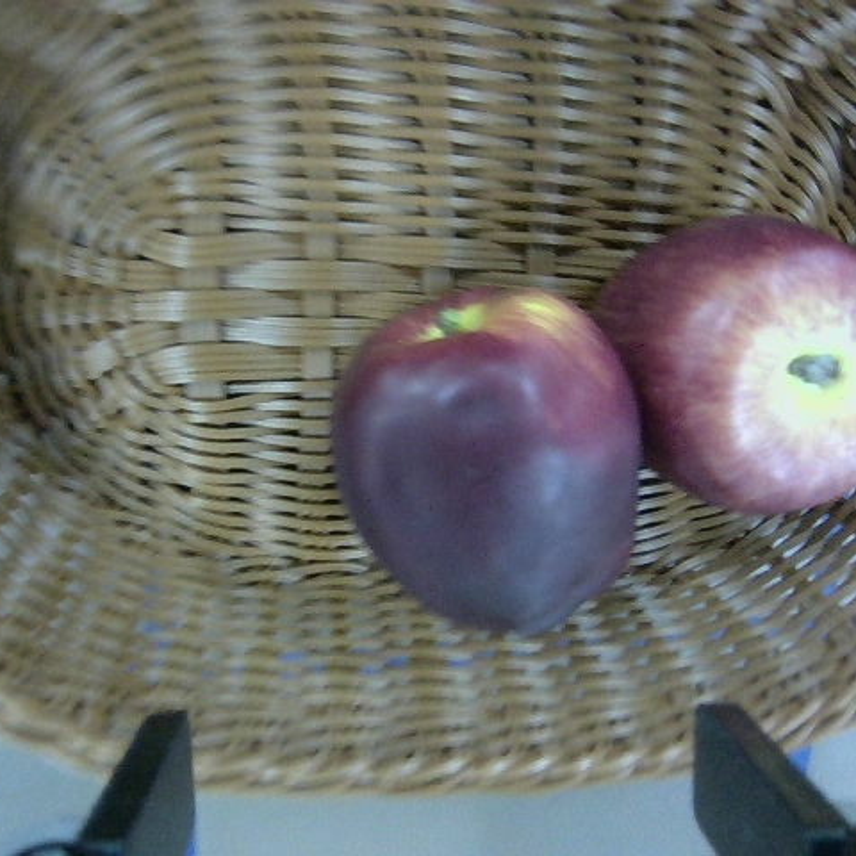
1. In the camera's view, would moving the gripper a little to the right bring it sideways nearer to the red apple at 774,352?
Yes.
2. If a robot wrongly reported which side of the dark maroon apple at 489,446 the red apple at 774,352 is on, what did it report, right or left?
Left.
